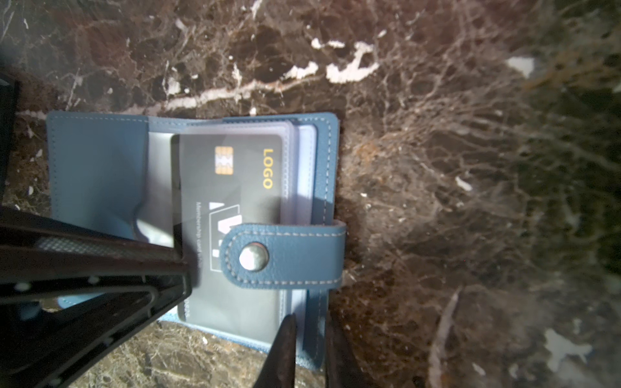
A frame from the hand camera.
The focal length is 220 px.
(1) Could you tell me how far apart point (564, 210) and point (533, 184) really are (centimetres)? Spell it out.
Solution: One centimetre.
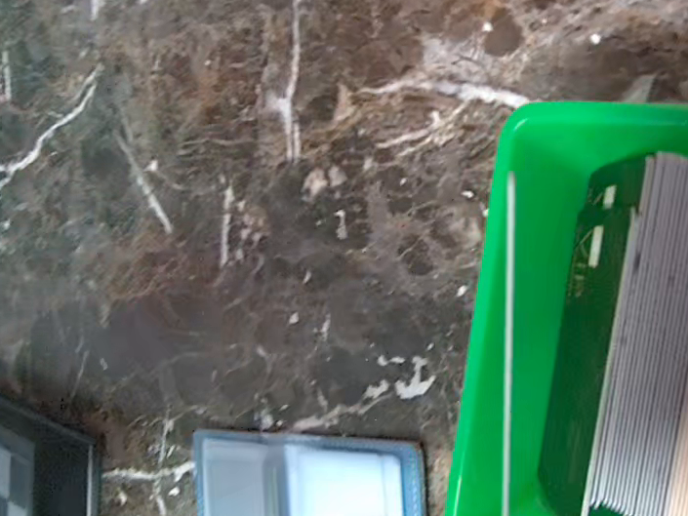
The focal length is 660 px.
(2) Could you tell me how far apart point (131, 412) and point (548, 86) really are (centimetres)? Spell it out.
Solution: Thirty-two centimetres.
